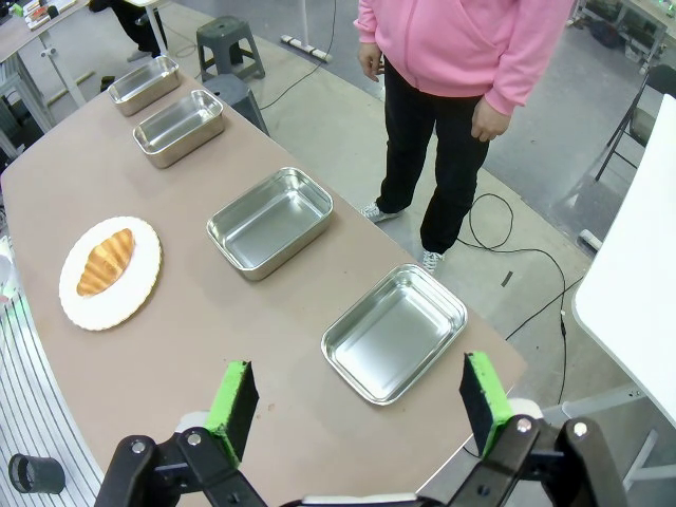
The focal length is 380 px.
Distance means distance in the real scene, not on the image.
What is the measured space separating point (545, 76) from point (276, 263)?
9.047 feet

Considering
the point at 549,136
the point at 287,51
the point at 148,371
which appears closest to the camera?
the point at 148,371

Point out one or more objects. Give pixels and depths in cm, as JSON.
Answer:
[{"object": "tray", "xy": [395, 333], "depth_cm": 54.7}, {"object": "bread", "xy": [107, 262], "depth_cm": 56.6}]

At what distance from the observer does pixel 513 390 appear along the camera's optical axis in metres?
1.341

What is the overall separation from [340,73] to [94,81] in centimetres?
204.5

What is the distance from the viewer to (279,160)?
2.343 ft

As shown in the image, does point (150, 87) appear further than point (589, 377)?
No

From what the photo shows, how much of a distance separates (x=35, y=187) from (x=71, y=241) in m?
0.264

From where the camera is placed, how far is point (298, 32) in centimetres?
262.6

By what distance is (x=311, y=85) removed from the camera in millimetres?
2272

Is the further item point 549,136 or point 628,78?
point 628,78

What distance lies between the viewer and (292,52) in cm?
248.4

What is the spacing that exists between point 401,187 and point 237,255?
1022 millimetres

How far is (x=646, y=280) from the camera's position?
1.896ft

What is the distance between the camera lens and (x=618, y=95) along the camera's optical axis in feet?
7.427

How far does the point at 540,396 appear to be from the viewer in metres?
1.319

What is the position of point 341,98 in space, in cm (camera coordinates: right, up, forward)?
(1.8, 99.0, 219.4)

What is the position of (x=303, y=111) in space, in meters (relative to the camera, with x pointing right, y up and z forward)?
(-0.208, 0.888, 2.147)
